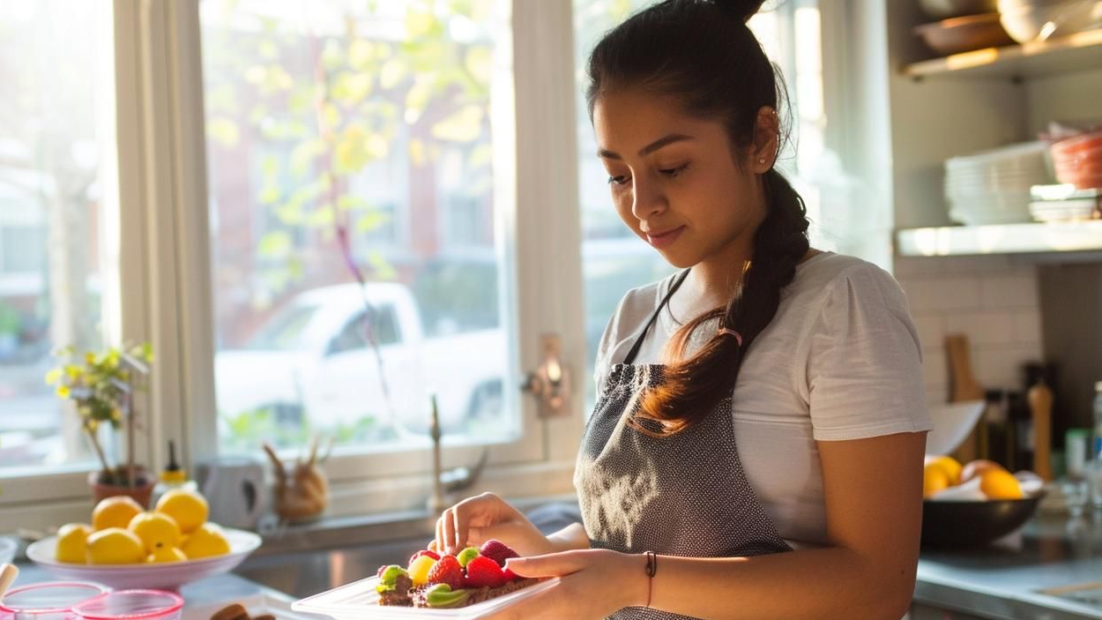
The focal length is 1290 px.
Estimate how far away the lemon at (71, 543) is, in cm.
204.3
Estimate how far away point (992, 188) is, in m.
2.906
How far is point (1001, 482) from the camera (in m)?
2.605
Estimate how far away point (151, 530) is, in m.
2.047
